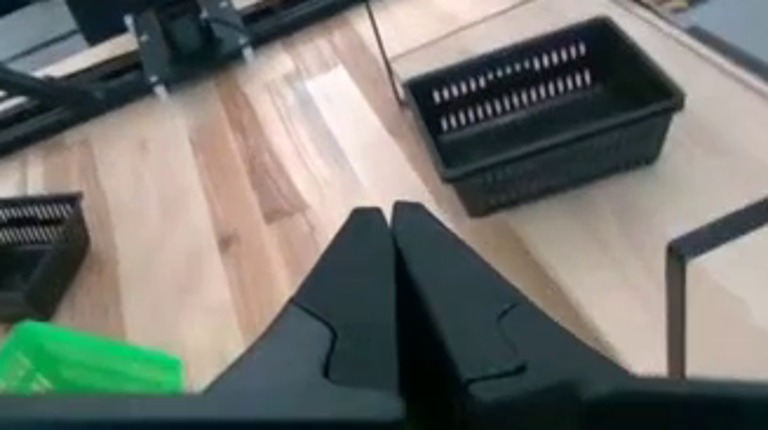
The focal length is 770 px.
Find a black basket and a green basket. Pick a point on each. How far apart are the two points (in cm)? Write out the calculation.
Black basket: pixel (541, 116), depth: about 56.4 cm
Green basket: pixel (55, 360), depth: about 54.3 cm
Offset in the image plane: about 39.4 cm
Depth offset = 56.4 - 54.3 = 2.1 cm
Total distance = sqrt(offset in the image plane^2 + depth offset^2) = sqrt(39.4^2 + 2.1^2) = 39.5 cm
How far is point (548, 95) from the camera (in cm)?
56.6
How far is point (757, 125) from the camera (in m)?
0.51
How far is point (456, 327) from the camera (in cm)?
6.9
